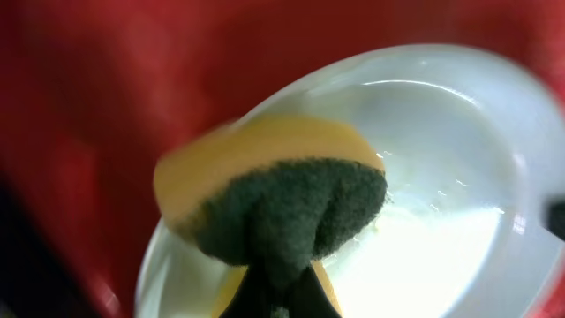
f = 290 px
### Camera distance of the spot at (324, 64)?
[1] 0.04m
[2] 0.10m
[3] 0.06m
2

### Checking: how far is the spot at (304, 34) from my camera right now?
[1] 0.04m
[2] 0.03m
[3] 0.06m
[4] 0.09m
4

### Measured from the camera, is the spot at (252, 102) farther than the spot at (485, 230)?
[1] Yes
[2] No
2

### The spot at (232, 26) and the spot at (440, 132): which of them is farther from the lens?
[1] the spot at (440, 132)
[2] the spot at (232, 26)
1

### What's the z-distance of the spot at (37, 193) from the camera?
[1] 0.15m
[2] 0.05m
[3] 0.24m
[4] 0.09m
4

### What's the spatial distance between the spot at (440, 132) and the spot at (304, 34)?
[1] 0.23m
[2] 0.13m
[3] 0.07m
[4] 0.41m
3

